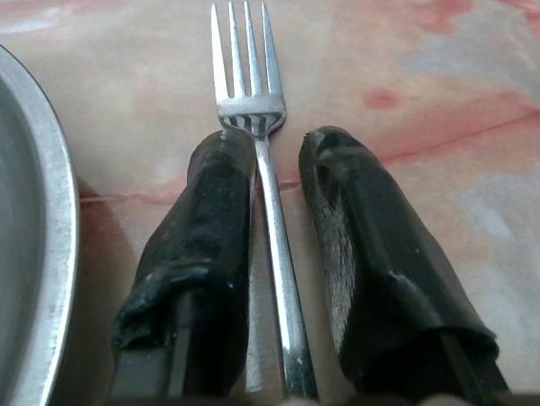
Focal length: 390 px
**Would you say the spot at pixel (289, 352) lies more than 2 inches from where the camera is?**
yes

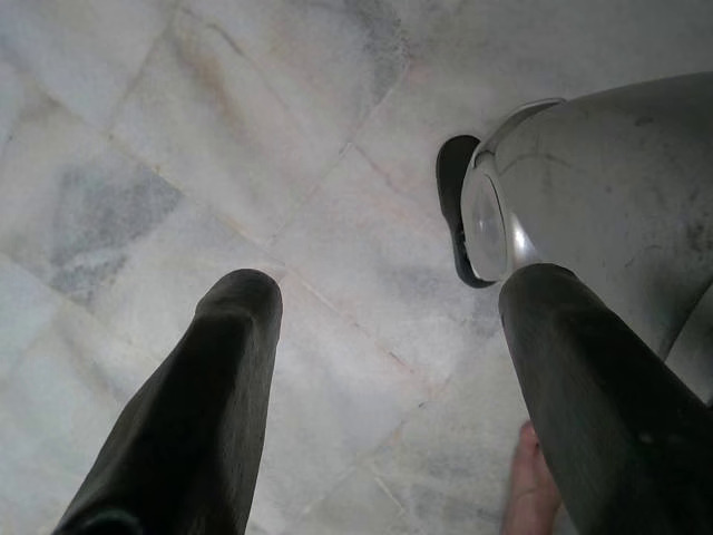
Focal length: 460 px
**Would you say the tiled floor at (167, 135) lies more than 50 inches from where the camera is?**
no

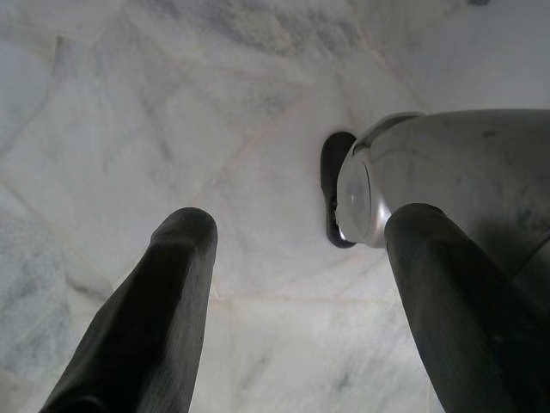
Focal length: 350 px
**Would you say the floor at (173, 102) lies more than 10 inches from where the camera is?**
yes

